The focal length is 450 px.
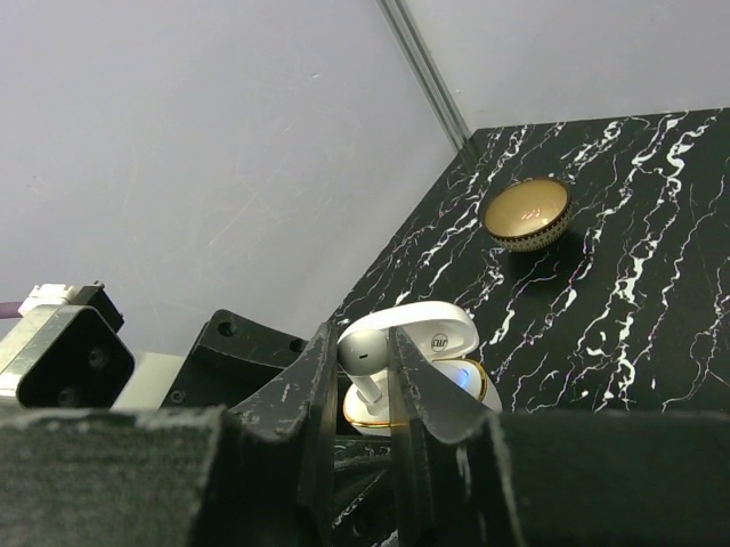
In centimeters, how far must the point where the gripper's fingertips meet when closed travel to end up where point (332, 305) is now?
62.2

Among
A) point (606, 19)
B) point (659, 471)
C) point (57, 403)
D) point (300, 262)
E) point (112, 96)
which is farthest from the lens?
point (300, 262)

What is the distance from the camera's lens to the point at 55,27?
48.4cm

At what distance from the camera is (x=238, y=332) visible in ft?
0.64

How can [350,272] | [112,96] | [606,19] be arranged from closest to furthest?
1. [112,96]
2. [606,19]
3. [350,272]

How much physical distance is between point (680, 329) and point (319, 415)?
1.512ft

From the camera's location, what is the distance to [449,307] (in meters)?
0.15

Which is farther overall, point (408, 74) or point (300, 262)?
point (408, 74)

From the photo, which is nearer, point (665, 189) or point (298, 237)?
point (665, 189)

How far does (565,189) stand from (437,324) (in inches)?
18.54

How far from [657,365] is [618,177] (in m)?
0.29

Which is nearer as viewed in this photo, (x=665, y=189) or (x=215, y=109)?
(x=665, y=189)

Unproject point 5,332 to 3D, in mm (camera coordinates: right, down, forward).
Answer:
(-415, 61, 502)

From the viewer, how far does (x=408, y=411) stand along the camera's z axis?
0.263ft

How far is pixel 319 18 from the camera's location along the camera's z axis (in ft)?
2.19

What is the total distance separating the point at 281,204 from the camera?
690 mm

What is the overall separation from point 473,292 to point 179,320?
410 mm

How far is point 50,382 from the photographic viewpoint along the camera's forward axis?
0.500 ft

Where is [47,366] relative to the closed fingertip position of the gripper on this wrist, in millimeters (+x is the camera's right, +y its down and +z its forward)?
(-108, 11, 2)

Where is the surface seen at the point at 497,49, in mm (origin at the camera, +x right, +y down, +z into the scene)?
(205, -365, 706)

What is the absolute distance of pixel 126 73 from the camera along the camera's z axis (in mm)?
531

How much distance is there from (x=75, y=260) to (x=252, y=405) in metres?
0.56

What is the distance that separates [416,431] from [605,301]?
1.594 feet

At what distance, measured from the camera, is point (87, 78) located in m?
0.51

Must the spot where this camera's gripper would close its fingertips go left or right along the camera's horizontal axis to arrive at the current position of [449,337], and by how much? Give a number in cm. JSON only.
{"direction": "right", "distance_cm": 3.0}

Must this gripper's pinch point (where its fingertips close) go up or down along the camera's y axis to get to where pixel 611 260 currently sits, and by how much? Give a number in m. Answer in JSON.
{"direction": "up", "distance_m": 0.040}

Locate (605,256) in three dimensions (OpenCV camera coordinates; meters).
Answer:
(0.278, -0.025, 0.524)
